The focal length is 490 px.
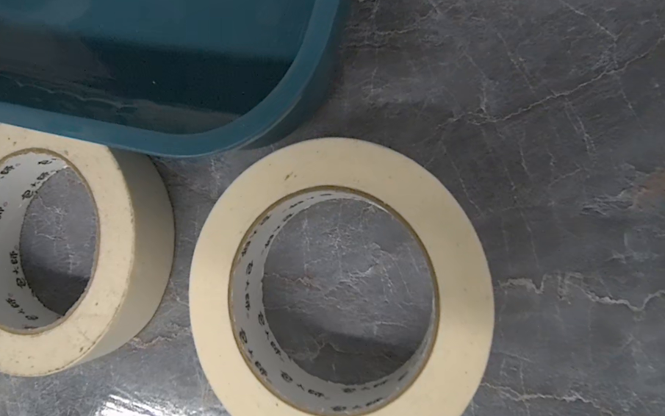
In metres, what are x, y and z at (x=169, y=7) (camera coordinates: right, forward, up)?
(-0.084, 0.243, 0.096)

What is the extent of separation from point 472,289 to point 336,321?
67 mm

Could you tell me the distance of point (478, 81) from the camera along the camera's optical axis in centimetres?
21.9

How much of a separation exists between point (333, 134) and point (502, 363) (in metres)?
0.112

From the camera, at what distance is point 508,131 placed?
21.6 cm

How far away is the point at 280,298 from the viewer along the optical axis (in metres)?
0.229

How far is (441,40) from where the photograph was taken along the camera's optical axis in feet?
0.729

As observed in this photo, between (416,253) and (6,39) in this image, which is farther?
(6,39)

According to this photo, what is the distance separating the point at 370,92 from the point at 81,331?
161 mm

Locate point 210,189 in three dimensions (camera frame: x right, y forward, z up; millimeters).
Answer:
(-61, 238, 9)

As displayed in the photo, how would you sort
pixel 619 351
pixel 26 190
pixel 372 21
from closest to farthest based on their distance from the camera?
pixel 619 351
pixel 372 21
pixel 26 190

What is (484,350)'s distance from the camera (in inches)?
7.06

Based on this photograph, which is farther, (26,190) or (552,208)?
(26,190)

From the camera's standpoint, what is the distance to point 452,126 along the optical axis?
0.220m

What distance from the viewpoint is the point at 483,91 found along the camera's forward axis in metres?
0.218

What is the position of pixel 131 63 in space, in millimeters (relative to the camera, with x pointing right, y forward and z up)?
(-105, 245, 71)

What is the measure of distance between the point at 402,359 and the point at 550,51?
13.3cm

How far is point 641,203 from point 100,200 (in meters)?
0.219

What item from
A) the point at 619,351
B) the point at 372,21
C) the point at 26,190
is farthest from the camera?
the point at 26,190

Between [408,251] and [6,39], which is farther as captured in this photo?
[6,39]

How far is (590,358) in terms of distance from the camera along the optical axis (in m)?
0.207

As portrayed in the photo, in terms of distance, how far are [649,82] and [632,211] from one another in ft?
0.154

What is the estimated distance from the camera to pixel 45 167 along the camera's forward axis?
243 mm
